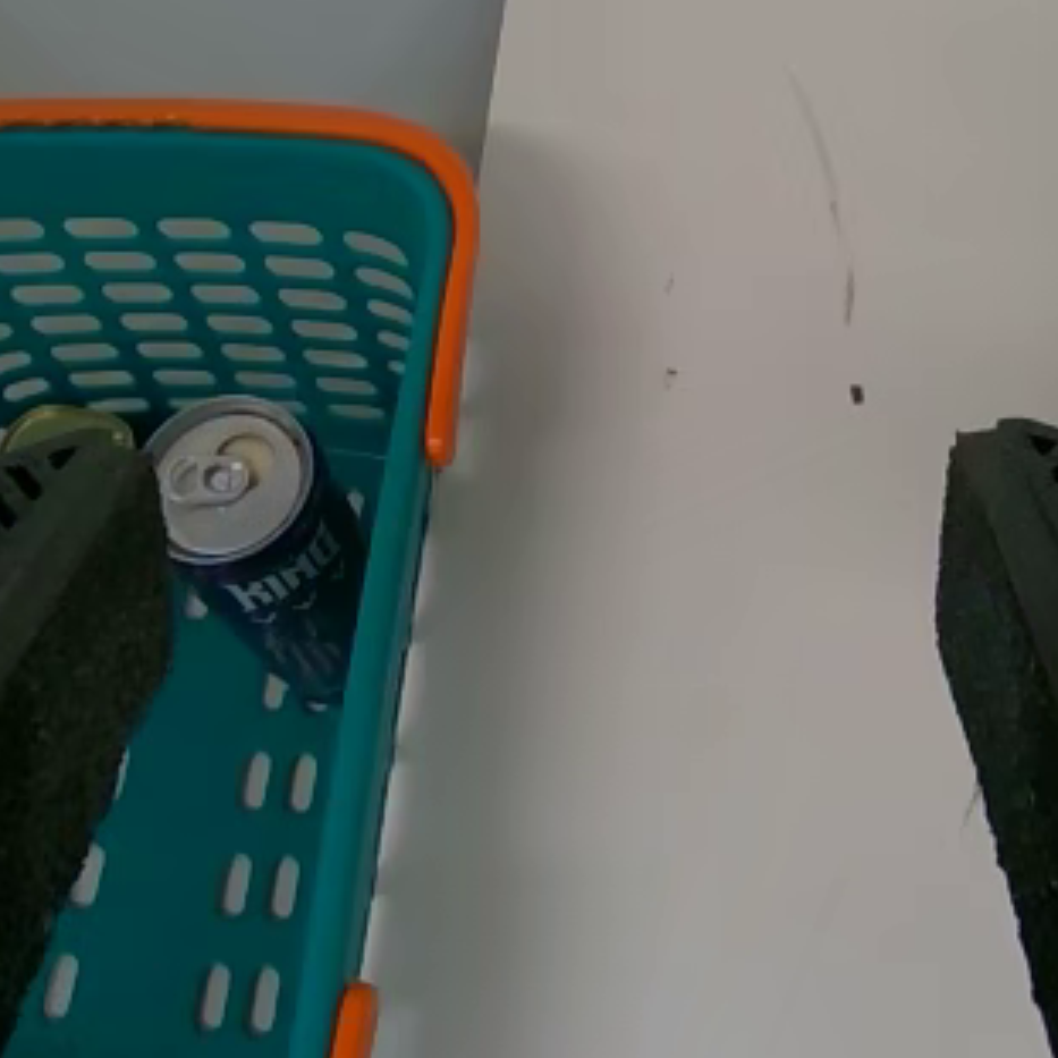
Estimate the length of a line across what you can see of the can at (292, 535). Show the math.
Physical size ≈ 5.0 cm
Edge pixels: (199, 590), (346, 504)
Size in the image = sqrt((346 - 199)^2 + (590 - 504)^2) = 170 px
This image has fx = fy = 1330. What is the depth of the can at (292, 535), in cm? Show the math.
Depth = focal length * physical size / size in the image = 1330 * 5.0 / 170 = 39.1 cm
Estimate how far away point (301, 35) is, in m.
0.60
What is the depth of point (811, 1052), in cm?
32.3
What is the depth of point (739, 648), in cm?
37.4
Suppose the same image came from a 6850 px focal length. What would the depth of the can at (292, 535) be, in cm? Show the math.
Depth = focal length * physical size / size in the image = 6850 * 5.0 / 170 = 201.5 cm
